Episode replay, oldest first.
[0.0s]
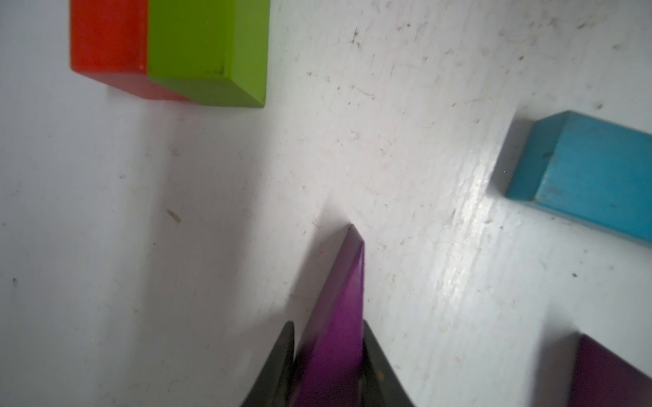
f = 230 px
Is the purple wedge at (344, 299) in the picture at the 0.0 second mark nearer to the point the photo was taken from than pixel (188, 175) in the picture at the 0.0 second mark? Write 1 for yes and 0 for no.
1
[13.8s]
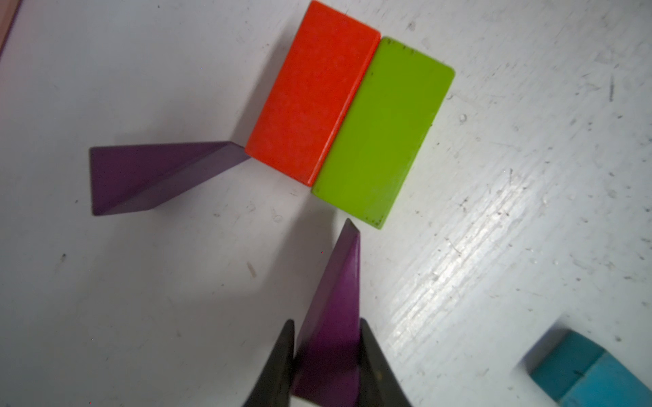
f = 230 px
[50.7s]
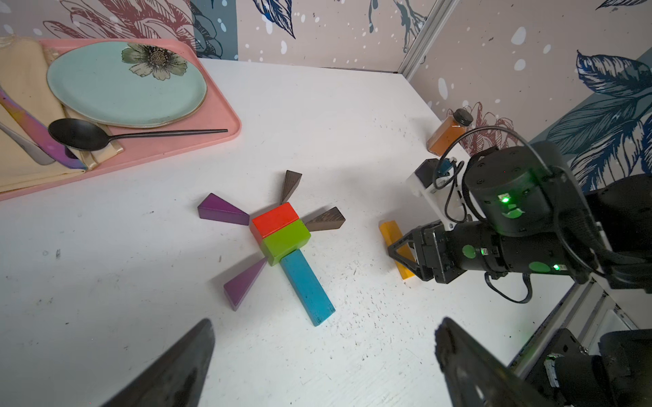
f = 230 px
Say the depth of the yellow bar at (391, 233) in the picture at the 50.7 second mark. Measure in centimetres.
Roughly 39.0 centimetres.
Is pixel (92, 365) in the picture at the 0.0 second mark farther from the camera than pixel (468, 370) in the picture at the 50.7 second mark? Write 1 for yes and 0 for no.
1
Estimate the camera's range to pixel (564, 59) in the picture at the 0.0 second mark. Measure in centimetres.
Roughly 8.4 centimetres.
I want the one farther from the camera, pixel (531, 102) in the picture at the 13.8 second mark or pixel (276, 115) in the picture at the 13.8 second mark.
Pixel (531, 102) in the picture at the 13.8 second mark.
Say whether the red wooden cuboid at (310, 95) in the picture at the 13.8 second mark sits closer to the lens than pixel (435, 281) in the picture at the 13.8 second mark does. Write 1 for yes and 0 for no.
1
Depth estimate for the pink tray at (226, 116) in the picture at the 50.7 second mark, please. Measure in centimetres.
Roughly 41.6 centimetres.
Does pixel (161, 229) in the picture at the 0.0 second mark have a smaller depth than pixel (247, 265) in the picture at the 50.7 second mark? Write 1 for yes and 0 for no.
1
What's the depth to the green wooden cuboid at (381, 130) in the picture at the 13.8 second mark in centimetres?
Roughly 8.3 centimetres.
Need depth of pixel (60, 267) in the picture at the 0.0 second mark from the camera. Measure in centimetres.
Roughly 12.0 centimetres.
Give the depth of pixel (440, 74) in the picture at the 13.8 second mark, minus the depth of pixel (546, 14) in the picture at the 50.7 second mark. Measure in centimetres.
-42.5 centimetres.
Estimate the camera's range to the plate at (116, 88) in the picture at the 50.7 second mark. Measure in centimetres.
Roughly 36.0 centimetres.
